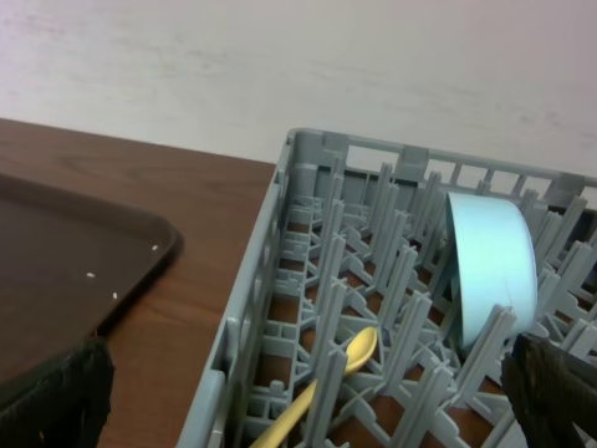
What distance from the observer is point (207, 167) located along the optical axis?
0.579m

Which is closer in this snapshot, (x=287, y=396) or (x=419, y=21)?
(x=287, y=396)

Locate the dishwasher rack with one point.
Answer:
(244,330)

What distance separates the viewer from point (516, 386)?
8.5cm

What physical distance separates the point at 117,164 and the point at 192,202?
0.139 meters

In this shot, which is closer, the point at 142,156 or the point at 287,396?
the point at 287,396

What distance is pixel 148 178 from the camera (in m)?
0.526

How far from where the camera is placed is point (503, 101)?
550 millimetres

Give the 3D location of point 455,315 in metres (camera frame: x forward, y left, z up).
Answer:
(0.324, -0.127, -0.074)

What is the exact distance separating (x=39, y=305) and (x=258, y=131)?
376 millimetres

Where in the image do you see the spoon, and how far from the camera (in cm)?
[297, 408], 23.7 cm

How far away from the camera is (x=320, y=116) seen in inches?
22.83

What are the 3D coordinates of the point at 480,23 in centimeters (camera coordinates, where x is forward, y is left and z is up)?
(51.0, -23.4, 25.8)

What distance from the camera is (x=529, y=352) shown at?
81 mm

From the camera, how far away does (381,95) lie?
0.560 m

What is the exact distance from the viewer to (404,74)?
0.545 meters

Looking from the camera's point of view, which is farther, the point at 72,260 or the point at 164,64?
the point at 164,64

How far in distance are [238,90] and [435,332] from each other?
1.372 feet

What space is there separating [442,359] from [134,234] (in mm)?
310
